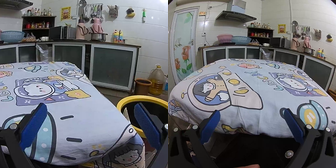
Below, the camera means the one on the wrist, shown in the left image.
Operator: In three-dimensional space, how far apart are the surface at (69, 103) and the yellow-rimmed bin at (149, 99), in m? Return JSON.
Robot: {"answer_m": 0.379}
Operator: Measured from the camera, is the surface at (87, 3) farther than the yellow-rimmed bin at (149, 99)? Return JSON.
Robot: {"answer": true}
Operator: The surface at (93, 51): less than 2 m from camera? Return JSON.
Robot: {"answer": true}
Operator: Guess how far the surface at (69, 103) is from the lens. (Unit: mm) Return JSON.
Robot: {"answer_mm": 311}
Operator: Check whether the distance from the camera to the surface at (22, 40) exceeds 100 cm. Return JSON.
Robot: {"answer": true}
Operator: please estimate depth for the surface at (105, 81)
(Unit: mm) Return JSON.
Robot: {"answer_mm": 1527}
